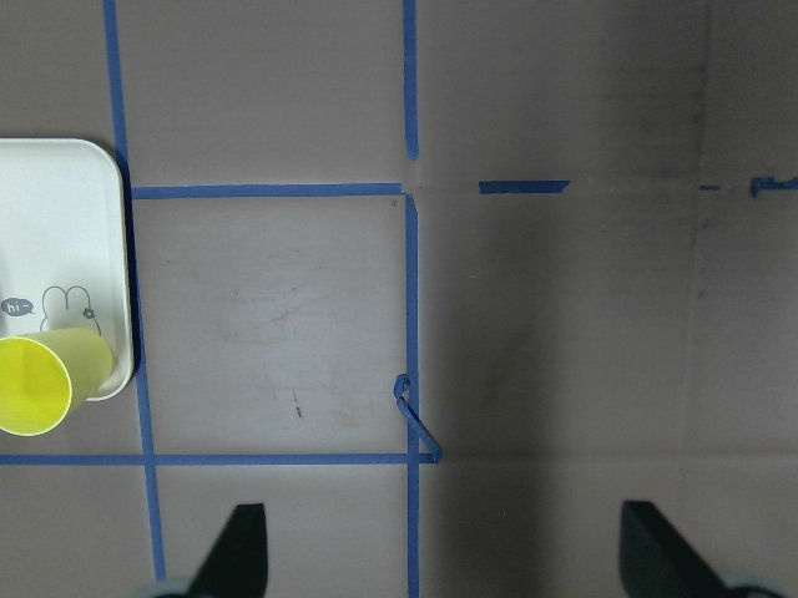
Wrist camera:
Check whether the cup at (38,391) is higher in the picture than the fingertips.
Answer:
yes
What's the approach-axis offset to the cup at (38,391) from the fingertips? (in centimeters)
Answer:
31.0 cm
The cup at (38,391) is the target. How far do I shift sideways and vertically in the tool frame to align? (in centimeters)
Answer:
31.2 cm left, 5.0 cm down
